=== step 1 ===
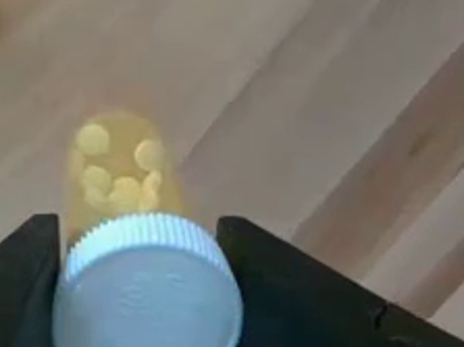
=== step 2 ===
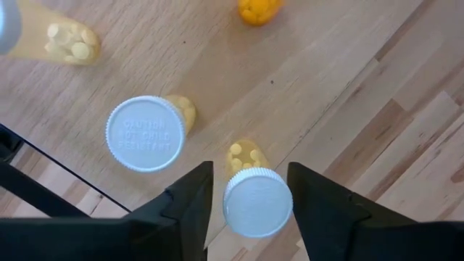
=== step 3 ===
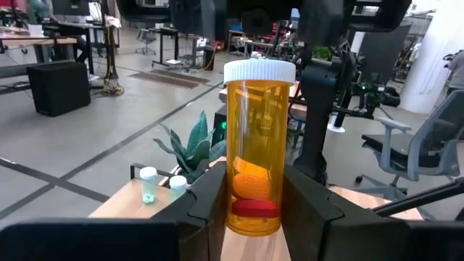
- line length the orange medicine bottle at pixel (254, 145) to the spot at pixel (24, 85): 419.8 cm
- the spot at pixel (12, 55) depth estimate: 324.2 cm
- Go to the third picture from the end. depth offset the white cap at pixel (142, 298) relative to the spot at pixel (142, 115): -6.7 cm
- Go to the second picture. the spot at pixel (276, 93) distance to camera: 13.8 cm
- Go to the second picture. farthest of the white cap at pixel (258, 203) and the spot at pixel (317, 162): The spot at pixel (317, 162)
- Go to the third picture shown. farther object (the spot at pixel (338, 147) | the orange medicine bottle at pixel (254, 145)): The spot at pixel (338, 147)
